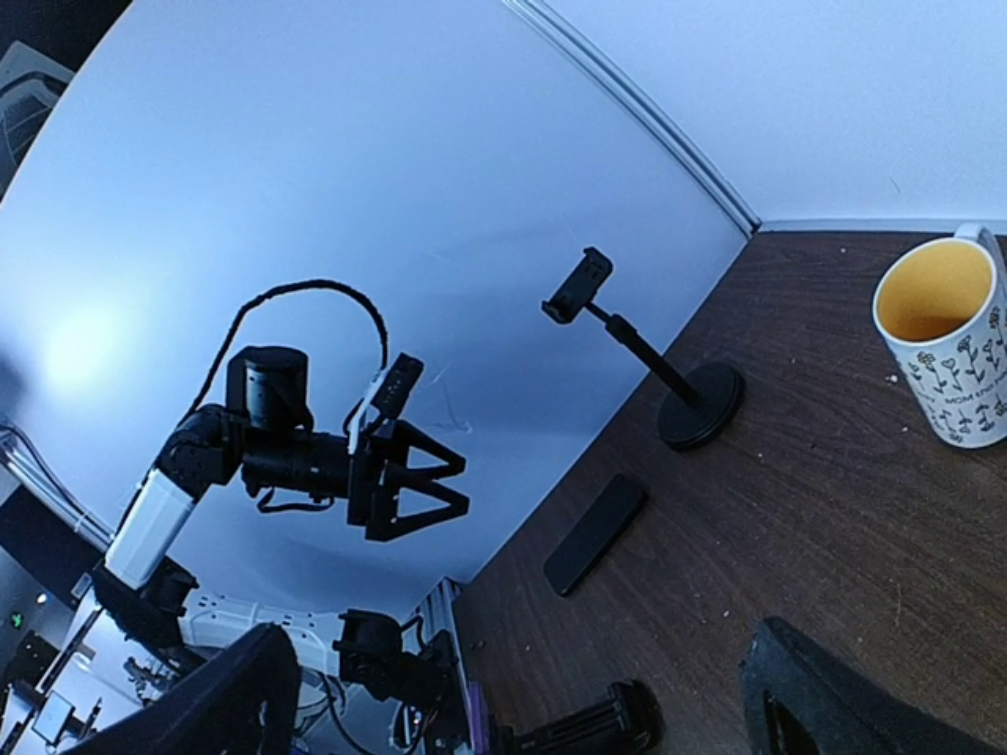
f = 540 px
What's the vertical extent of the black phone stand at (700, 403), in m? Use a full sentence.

In this pose, the height of the black phone stand at (700, 403) is 0.212 meters.

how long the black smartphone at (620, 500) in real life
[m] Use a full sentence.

The span of the black smartphone at (620, 500) along its longest direction is 0.149 meters.

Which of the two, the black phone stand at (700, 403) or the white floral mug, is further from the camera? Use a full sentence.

Seen from the camera, of the black phone stand at (700, 403) and the white floral mug the further one is the black phone stand.

